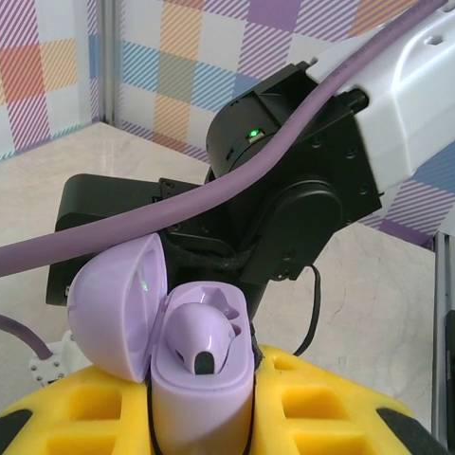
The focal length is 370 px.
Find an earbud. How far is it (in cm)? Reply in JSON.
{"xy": [200, 332], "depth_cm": 7.0}
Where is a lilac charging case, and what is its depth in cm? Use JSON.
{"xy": [122, 307], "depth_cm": 6.7}
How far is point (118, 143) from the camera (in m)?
0.758
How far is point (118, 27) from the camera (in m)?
0.772
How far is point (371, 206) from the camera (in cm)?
17.3
